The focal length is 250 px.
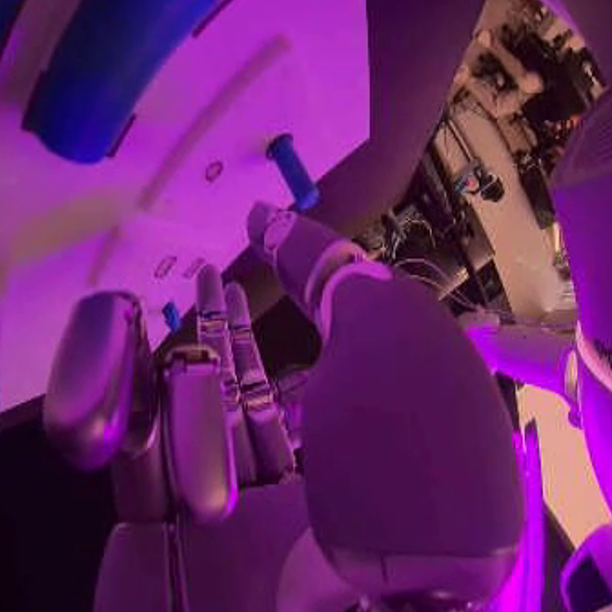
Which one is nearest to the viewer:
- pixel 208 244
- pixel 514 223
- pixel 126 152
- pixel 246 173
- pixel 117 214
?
pixel 126 152

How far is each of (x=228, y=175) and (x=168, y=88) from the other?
0.233 ft

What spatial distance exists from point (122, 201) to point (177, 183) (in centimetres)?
3.3

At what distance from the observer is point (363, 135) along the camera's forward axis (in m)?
0.227

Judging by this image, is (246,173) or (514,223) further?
(514,223)

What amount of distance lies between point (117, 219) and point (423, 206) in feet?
2.214

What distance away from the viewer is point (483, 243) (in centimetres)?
117.8

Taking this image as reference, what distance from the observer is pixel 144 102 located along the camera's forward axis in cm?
8.0

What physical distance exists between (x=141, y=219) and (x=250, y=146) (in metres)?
0.078

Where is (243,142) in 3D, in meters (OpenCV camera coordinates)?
(-0.037, -0.080, 0.136)

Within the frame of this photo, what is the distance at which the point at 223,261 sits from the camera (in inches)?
10.56

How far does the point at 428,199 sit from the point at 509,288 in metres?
2.652

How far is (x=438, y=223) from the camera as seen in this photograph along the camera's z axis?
58.6cm

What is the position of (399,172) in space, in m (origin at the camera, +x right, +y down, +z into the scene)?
(0.170, -0.199, 0.410)

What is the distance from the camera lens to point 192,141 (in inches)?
4.44

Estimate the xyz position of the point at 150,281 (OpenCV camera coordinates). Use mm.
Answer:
(-135, -20, 188)

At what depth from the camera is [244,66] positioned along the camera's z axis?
98 millimetres

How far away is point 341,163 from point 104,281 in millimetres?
243

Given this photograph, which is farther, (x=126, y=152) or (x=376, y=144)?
(x=376, y=144)

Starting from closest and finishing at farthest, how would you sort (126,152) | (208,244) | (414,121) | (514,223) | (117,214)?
1. (126,152)
2. (117,214)
3. (208,244)
4. (414,121)
5. (514,223)

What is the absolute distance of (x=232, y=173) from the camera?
0.503 ft

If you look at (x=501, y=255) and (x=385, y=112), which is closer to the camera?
(x=385, y=112)

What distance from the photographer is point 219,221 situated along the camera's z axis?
0.195 metres
